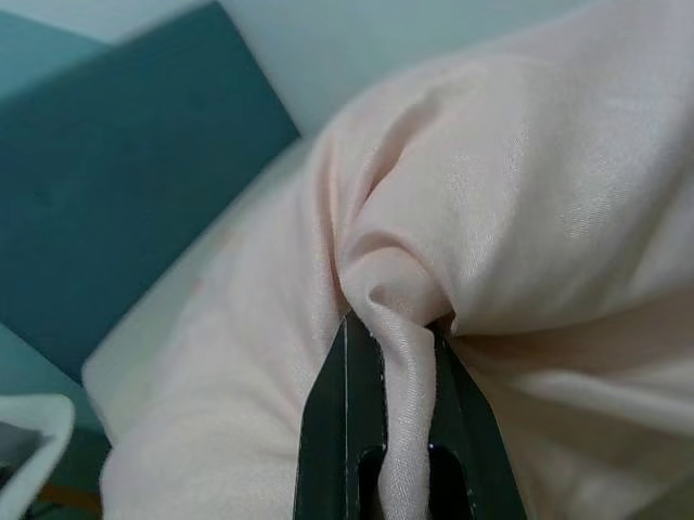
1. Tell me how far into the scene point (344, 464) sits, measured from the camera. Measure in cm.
6.4cm
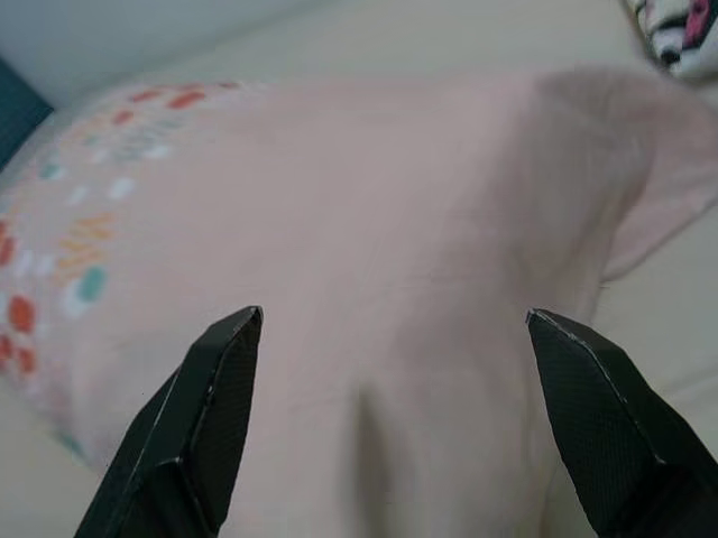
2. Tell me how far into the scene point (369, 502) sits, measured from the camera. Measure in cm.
17.1cm
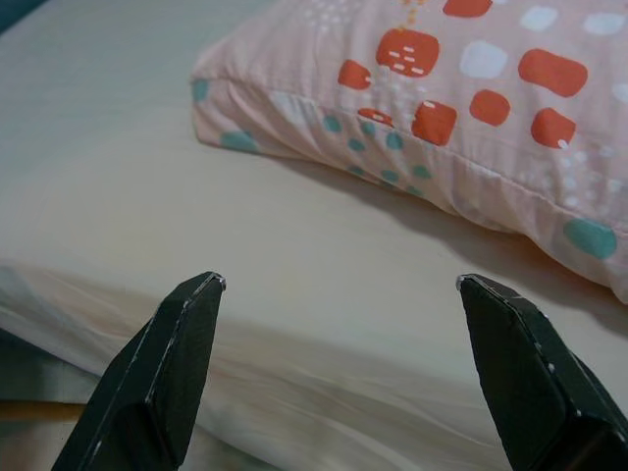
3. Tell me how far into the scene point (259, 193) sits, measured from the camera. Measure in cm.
37.5cm
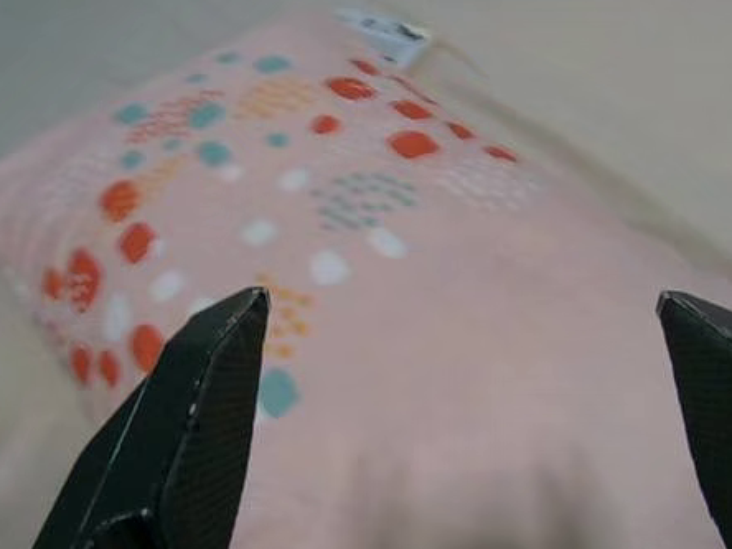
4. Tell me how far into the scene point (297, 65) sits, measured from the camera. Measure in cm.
50.6cm
